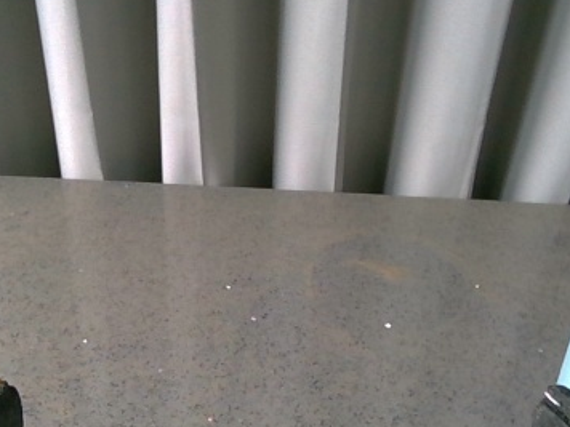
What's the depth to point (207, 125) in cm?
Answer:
68.8 cm
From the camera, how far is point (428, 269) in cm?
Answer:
61.6 cm
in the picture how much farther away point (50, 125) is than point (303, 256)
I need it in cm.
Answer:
12.8 cm
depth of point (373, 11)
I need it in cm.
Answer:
65.8 cm
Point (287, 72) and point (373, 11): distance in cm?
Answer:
10.1 cm
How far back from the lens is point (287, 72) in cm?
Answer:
68.0 cm
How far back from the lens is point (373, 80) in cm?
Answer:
69.9 cm
